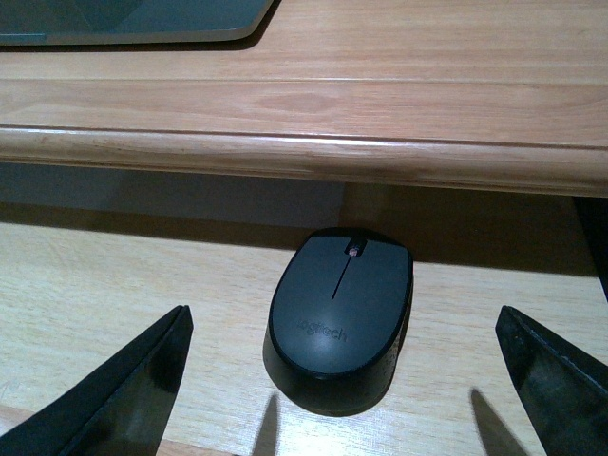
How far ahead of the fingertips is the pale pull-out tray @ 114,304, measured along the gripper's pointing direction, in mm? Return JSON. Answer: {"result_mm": 85}
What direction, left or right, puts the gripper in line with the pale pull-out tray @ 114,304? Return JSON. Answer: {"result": "left"}
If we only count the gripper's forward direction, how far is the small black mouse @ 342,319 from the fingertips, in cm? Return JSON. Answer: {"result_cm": 4.3}
